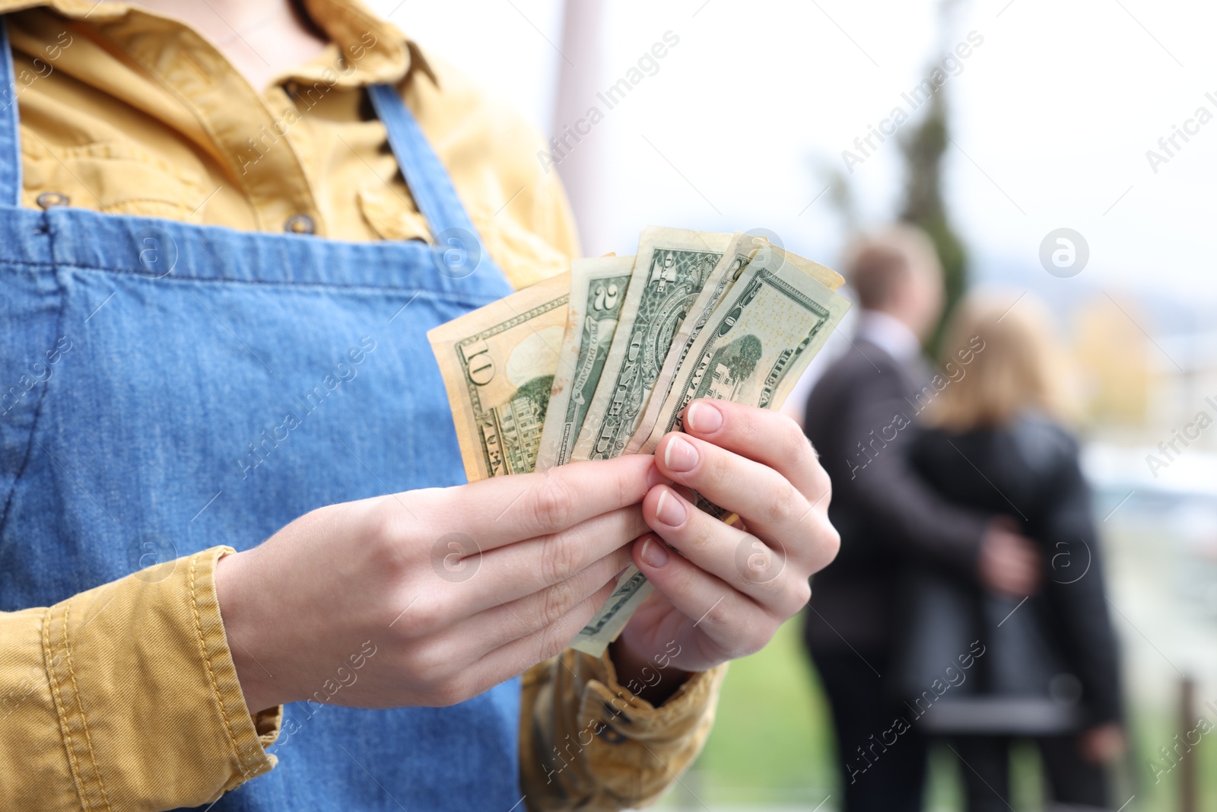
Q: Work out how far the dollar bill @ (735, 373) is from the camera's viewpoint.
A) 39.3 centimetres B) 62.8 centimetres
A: A) 39.3 centimetres
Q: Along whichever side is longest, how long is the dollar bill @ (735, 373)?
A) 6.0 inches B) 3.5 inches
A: A) 6.0 inches
